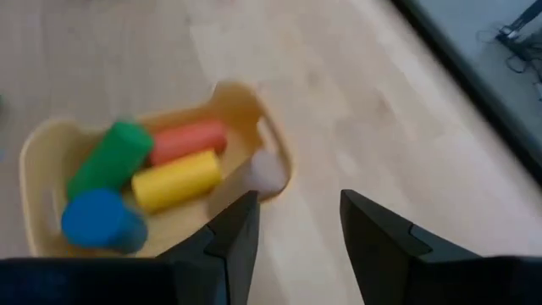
How long is the yellow cylinder at x=172, y=182 in actual size? Reply in plain English.

In the real world, the longest dimension of the yellow cylinder at x=172, y=182 is about 6.0 centimetres.

Where along the depth axis is the yellow cylinder at x=172, y=182, counting from the camera? Reply in plain English.

The distance between the camera and the yellow cylinder at x=172, y=182 comes out to 19.6 centimetres.

How wide is the yellow cylinder at x=172, y=182, so I know how far to open the claw? Reply in plain English.

For the yellow cylinder at x=172, y=182, the width is 2.9 centimetres.

From the camera, how far is the orange bin at x=61, y=142? Reply in plain English.

In this image, the depth of the orange bin at x=61, y=142 is roughly 17.8 centimetres.

